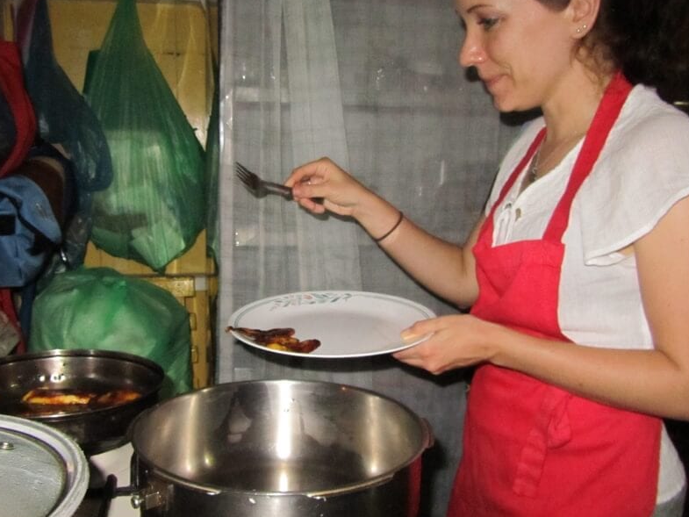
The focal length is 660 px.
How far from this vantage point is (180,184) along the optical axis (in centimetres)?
215

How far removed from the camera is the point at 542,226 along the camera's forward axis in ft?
3.59

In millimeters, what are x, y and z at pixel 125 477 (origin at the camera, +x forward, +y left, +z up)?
(1043, 355, -356)

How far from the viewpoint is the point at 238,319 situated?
133 cm

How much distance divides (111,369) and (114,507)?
0.38m

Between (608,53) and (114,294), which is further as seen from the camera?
(114,294)

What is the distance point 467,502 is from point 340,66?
1171 millimetres

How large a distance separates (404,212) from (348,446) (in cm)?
102

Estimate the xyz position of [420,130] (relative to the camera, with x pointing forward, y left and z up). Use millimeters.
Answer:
(1908, -219, 368)

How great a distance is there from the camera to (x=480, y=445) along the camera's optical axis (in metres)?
1.22

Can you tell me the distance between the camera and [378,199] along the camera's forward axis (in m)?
1.48

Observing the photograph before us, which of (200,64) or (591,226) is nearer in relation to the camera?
(591,226)

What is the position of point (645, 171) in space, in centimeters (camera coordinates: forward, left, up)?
(95, -43, 12)

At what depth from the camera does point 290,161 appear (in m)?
1.81

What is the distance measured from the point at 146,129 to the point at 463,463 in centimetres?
146

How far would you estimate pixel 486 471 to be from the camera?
120 cm

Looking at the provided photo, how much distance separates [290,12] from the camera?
5.72 feet

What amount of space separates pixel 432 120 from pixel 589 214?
96 centimetres

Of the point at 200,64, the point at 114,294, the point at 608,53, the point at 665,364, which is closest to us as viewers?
the point at 665,364

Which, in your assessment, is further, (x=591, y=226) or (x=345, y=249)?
(x=345, y=249)

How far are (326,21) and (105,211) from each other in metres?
0.95

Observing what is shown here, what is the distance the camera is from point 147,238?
2.18 meters

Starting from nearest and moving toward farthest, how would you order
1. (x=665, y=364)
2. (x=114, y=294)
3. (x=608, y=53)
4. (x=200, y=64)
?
(x=665, y=364) → (x=608, y=53) → (x=114, y=294) → (x=200, y=64)
